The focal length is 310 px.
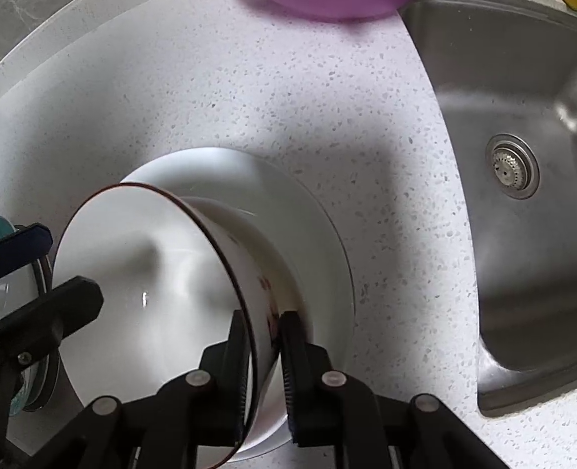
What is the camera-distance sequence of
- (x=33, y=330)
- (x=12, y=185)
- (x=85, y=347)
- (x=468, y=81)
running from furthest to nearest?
(x=468, y=81), (x=12, y=185), (x=85, y=347), (x=33, y=330)

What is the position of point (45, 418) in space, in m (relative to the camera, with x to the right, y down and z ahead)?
(-0.247, 0.191, 0.197)

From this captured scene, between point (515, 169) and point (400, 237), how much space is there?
38.2 cm

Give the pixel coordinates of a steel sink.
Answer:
[537, 106]

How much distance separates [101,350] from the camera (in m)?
0.129

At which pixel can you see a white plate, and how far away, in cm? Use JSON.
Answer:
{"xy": [312, 226], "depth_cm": 13.4}

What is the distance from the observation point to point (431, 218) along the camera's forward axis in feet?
0.569

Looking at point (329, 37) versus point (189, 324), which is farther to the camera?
point (329, 37)

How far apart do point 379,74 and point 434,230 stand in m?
0.120

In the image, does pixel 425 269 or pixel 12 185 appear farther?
pixel 12 185

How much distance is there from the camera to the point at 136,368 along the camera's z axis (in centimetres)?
13.3

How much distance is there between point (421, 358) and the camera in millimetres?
158

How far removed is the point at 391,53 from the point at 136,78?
23.6 cm

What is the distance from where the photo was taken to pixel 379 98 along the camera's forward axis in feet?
0.640

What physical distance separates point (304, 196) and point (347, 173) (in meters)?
0.064

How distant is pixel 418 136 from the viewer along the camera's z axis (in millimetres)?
184

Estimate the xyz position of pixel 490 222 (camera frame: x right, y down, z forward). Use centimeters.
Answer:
(29.1, -1.8, 37.1)

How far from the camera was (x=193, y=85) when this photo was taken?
0.755ft

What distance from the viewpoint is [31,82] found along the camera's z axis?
1.038 feet
